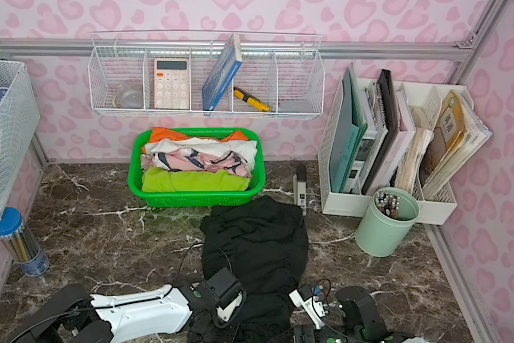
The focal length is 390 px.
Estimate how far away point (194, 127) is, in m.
1.185
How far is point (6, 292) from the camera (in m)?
0.954
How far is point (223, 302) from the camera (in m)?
0.720
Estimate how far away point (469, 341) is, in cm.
86.9
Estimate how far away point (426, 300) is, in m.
0.932
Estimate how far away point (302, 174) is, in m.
1.136
